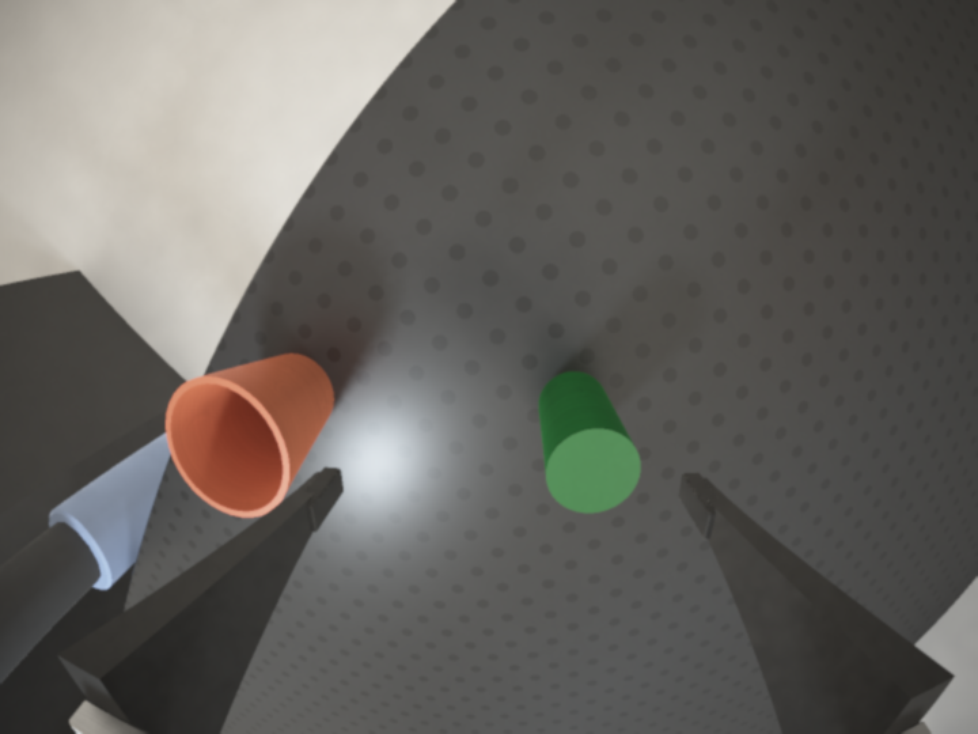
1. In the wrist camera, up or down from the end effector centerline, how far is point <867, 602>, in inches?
7.8 inches down
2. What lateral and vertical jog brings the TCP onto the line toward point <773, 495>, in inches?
6.6 inches right; 2.9 inches down
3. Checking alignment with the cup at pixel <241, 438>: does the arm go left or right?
left
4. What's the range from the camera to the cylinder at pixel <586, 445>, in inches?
6.5 inches
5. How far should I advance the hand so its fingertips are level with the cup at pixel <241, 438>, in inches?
3.0 inches
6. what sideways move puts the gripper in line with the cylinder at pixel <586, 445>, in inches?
1.1 inches right
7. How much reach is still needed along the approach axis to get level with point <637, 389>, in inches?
4.3 inches
